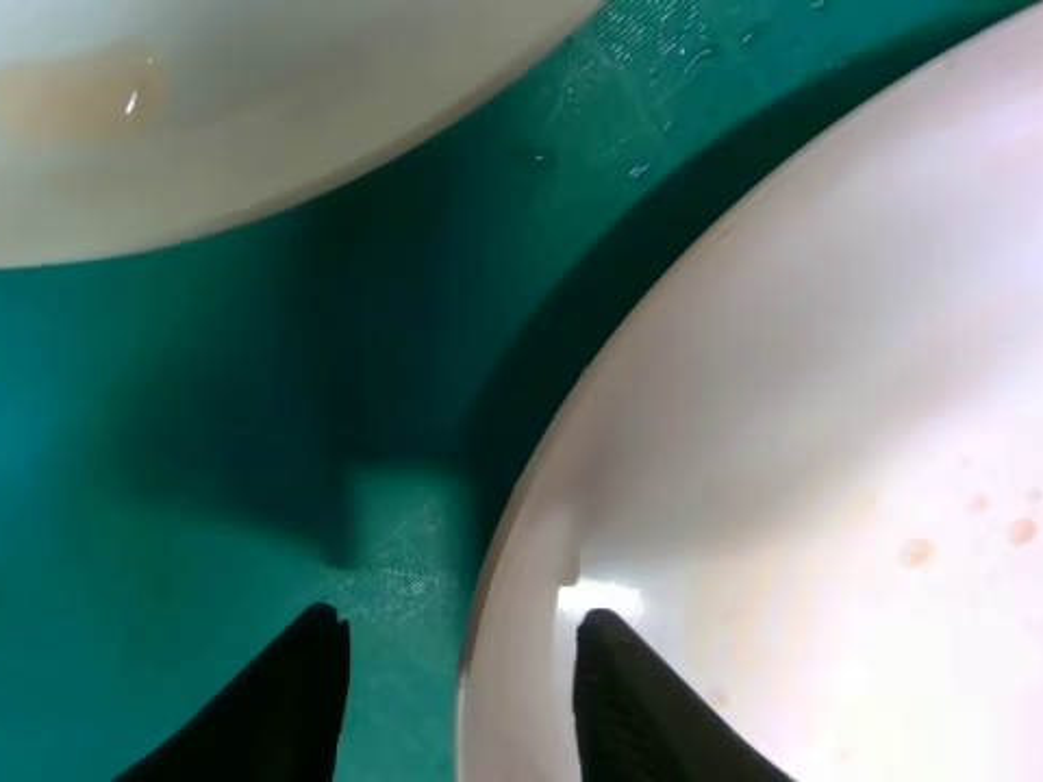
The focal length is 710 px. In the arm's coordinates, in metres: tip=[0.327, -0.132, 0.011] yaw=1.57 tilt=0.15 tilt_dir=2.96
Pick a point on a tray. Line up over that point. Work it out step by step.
Tray: pixel (90, 435)
Spot straight below the gripper: (453, 583)
Offset right in the picture ≈ -0.051 m
Offset up in the picture ≈ 0.024 m
Picture right, in the arm's axes = (cos(yaw), sin(yaw)) = (cos(1.57), sin(1.57)) = (0.001, 1.000)
Picture up, in the arm's axes = (-sin(yaw), cos(yaw)) = (-1.000, 0.001)
Move = offset right × picture right + offset up × picture up = -0.051 × (0.001, 1.000) + 0.024 × (-1.000, 0.001) = (-0.024, -0.051) m
New position = tip + move = (0.327, -0.132) + (-0.024, -0.051) = (0.303, -0.183) m
Distance to move = √((-0.024)² + (-0.051)²) = 0.056 m
Lined up already (within 0.02 m)? 0.056 ≥ 0.02, so no
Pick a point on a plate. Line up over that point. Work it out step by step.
Plate: pixel (852, 392)
Spot straight below the gripper: (453, 583)
Offset right in the picture ≈ 0.055 m
Offset up in the picture ≈ 0.032 m
Picture right, in the arm's axes = (cos(yaw), sin(yaw)) = (cos(1.57), sin(1.57)) = (0.001, 1.000)
Picture up, in the arm's axes = (-sin(yaw), cos(yaw)) = (-1.000, 0.001)
Move = offset right × picture right + offset up × picture up = 0.055 × (0.001, 1.000) + 0.032 × (-1.000, 0.001) = (-0.032, 0.055) m
New position = tip + move = (0.327, -0.132) + (-0.032, 0.055) = (0.295, -0.077) m
Distance to move = √((-0.032)² + 0.055²) = 0.064 m
Lined up already (within 0.02 m)? 0.064 ≥ 0.02, so no
